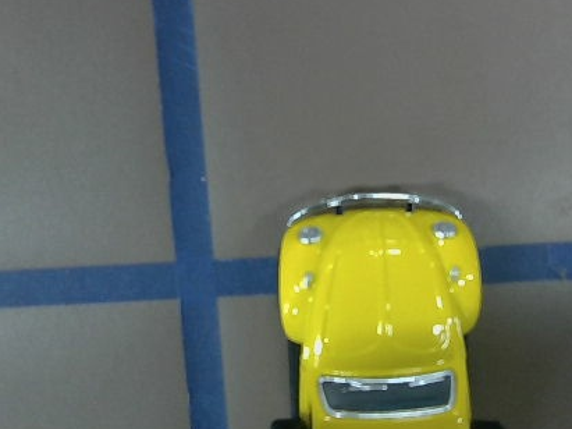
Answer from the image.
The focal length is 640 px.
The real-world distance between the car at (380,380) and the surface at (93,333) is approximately 82 millimeters.
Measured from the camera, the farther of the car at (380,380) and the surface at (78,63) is the surface at (78,63).
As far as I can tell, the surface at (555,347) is 169 millimeters from the camera.
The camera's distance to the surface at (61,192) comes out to 174 millimeters.
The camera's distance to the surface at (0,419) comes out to 182 millimeters.
